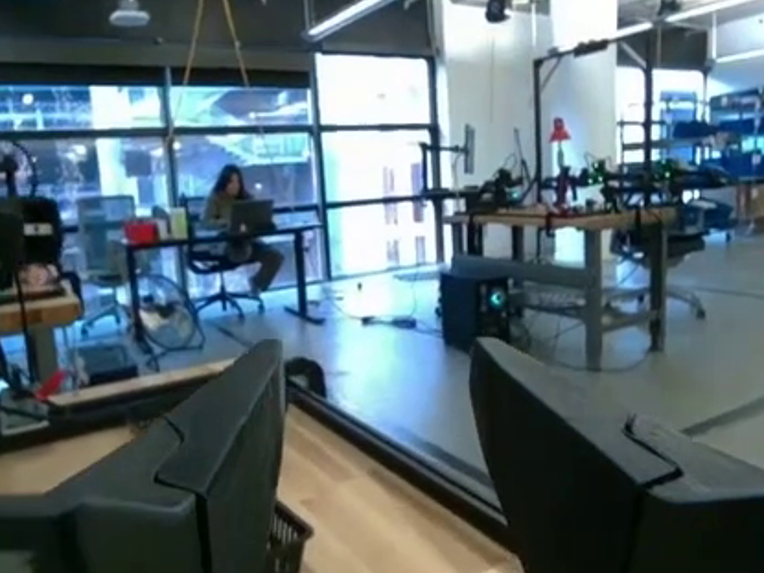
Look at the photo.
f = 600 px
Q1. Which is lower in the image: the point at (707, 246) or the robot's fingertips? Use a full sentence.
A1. The robot's fingertips are lower in the image.

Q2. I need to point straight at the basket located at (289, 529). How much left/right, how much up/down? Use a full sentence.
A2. To point right at the basket located at (289, 529), I need to shift 0.041m left and 0.254m down.

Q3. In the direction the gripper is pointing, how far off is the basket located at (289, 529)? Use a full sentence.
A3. The gripper's remaining advance to be level with the basket located at (289, 529) is 0.224m.

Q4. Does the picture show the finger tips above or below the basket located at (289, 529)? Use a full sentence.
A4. In the picture, the finger tips are above the basket located at (289, 529).

